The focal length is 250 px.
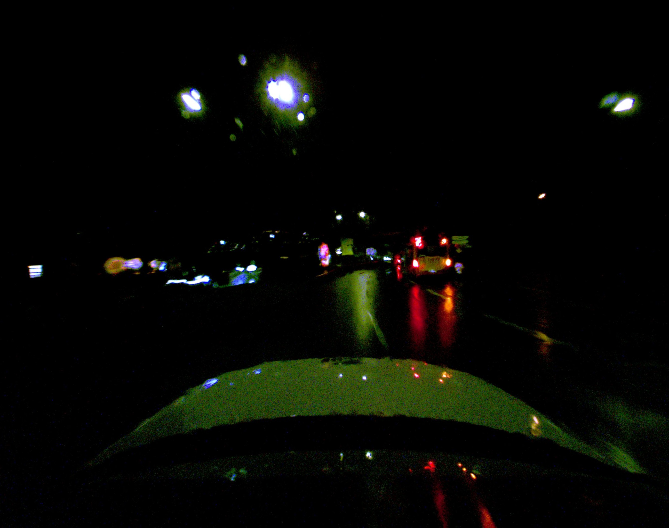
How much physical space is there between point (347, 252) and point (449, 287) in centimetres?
2949

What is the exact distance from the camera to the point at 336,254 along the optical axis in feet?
153

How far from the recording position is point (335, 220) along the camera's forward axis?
45.8m

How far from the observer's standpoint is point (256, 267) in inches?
1129

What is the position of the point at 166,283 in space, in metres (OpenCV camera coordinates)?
(-13.43, 1.64, 19.46)

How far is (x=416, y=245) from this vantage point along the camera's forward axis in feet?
59.6

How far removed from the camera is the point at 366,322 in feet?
20.4

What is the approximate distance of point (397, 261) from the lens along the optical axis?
55.9 m

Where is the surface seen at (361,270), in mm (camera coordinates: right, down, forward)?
(4120, 1444, 45986)

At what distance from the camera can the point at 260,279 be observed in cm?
1991

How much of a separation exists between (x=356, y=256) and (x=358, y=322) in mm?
40011

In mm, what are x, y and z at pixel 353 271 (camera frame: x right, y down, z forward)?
(2605, 1666, 46065)

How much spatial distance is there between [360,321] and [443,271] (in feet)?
44.1

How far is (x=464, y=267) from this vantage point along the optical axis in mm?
21436

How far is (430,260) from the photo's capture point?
18.0 meters
